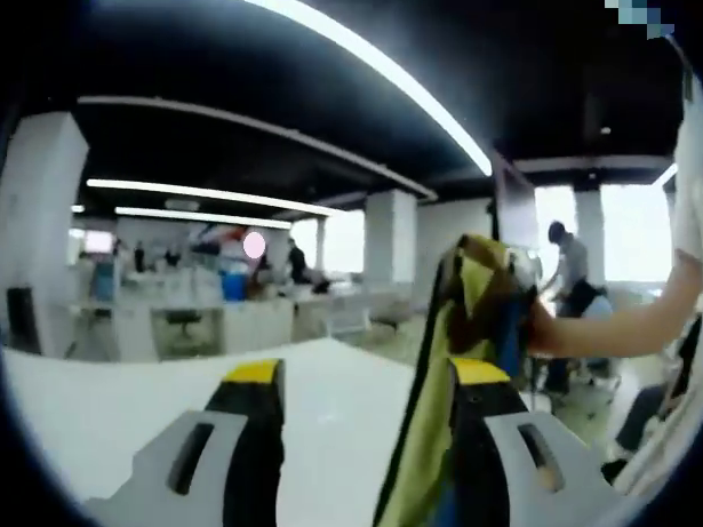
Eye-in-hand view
the spot at pixel x=287, y=334 behind the spot at pixel x=455, y=120 (depth) (meters) = 0.69
the spot at pixel x=389, y=125 behind the spot at pixel x=533, y=296 (depth) (meters) = 2.65
the spot at pixel x=309, y=168 behind the spot at pixel x=477, y=271 (depth) (meters) = 3.93
viewer distance to the spot at pixel x=239, y=277 (meters) = 2.38
